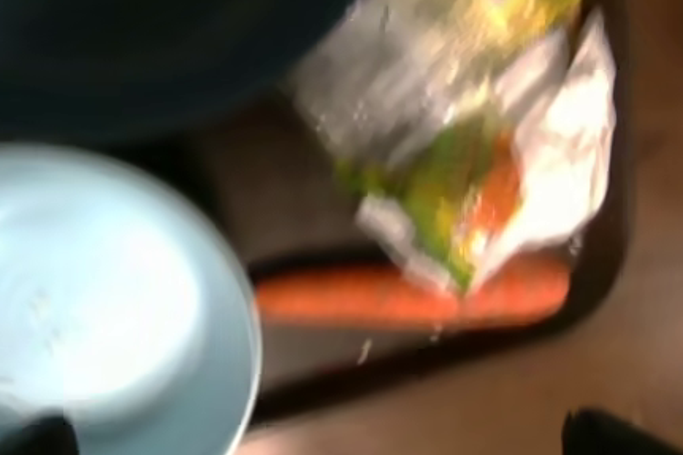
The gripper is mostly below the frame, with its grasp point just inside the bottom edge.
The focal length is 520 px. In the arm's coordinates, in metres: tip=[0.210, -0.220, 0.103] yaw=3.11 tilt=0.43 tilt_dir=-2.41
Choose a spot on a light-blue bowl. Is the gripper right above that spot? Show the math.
Light-blue bowl: at (29, 287)
Where the gripper would land: (243, 322)
Error right in the image: about -0.066 m
Error up in the image: about 0.009 m
Image right, in the arm's axes = (cos(yaw), sin(yaw)) = (cos(3.11), sin(3.11)) = (-1.000, 0.032)
Image up, in the arm's axes = (-sin(yaw), cos(yaw)) = (-0.032, -1.000)
Move = error right * image right + error up * image up = -0.066 * (-1.000, 0.032) + 0.009 * (-0.032, -1.000) = (0.066, -0.011) m
Goal = tip + move = (0.210, -0.220) + (0.066, -0.011) = (0.276, -0.231) m
Distance to move = sqrt(0.066^2 + (-0.011)^2) = 0.067 m
Lined up (within 0.02 m)? 0.067 >= 0.02, so no
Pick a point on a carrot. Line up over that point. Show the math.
Carrot: at (360, 295)
Where the gripper would land: (243, 322)
Error right in the image: about 0.046 m
Error up in the image: about 0.002 m
Image right, in the arm's axes = (cos(yaw), sin(yaw)) = (cos(3.11), sin(3.11)) = (-1.000, 0.032)
Image up, in the arm's axes = (-sin(yaw), cos(yaw)) = (-0.032, -1.000)
Move = error right * image right + error up * image up = 0.046 * (-1.000, 0.032) + 0.002 * (-0.032, -1.000) = (-0.046, -0.001) m
Goal = tip + move = (0.210, -0.220) + (-0.046, -0.001) = (0.164, -0.221) m
Distance to move = sqrt((-0.046)^2 + (-0.001)^2) = 0.046 m
Lined up before moving (within 0.02 m)? 0.046 >= 0.02, so no
